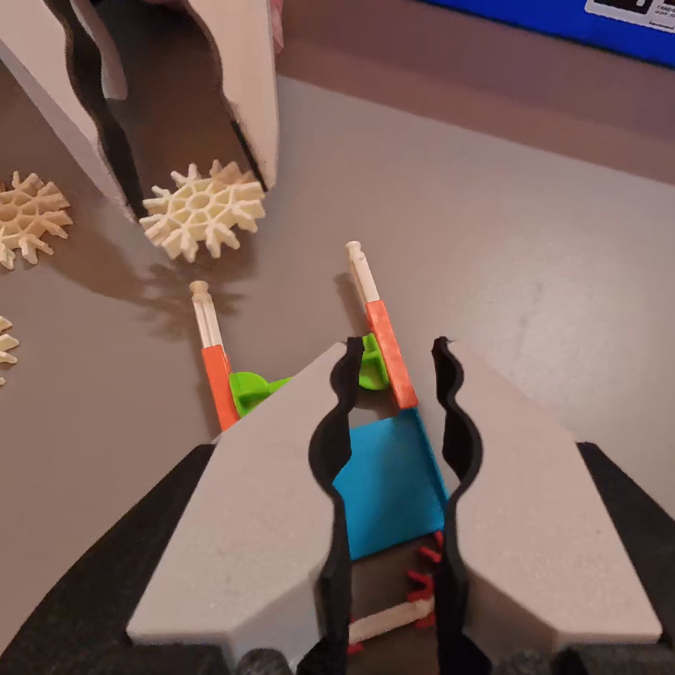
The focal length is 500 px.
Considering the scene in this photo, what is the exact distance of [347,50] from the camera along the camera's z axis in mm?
237

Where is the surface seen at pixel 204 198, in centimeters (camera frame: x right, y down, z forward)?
(-4.0, -4.2, 17.0)

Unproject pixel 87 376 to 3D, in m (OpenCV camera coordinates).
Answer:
(-0.082, 0.015, 0.180)

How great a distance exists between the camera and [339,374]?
117 millimetres

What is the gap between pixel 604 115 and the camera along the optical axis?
0.215 metres

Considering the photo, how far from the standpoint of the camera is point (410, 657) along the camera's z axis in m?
0.135

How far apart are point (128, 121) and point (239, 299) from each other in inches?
3.70

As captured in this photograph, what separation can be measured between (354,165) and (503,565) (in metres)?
0.177

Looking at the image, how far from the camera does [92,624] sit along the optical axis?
64 millimetres

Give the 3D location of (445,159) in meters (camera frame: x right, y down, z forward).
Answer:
(0.046, -0.071, 0.210)

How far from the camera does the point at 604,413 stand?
0.161 metres

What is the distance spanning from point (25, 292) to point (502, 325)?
0.169m

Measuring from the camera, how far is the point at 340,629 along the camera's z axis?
5.19 inches

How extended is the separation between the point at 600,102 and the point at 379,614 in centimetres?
22.3

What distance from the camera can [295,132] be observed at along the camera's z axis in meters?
0.219

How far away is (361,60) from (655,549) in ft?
0.749

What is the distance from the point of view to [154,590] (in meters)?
0.067
